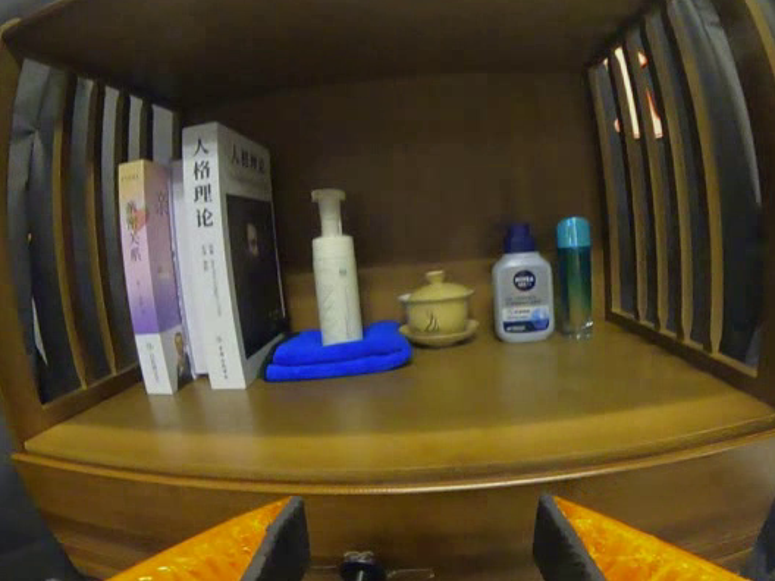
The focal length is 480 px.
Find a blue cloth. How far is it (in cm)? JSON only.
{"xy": [303, 349], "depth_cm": 44.0}
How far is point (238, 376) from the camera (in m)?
0.407
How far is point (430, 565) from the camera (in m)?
0.252
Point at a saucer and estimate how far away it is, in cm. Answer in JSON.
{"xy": [426, 338], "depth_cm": 50.7}
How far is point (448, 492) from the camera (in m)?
0.243
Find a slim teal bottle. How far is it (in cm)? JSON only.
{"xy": [570, 235], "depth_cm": 49.1}
